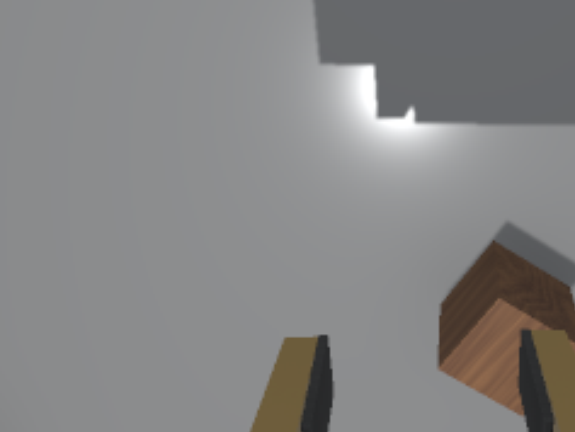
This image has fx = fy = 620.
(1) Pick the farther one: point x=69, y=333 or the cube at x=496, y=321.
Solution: point x=69, y=333
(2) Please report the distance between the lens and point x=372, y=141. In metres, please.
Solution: 0.206 m
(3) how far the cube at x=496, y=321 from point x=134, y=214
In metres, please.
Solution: 0.134 m
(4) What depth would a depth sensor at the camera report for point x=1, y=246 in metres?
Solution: 0.264 m
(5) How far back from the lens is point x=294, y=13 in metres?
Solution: 0.191 m
